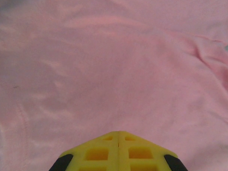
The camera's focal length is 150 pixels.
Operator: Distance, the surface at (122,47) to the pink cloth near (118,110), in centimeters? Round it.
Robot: around 6 centimeters
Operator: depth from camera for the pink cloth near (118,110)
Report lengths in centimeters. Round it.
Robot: around 14 centimeters
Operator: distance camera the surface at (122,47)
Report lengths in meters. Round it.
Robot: around 0.14 meters
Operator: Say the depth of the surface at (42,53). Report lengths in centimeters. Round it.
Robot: around 14 centimeters
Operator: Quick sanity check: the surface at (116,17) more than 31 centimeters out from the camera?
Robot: no
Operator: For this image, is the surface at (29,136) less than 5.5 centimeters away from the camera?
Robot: no
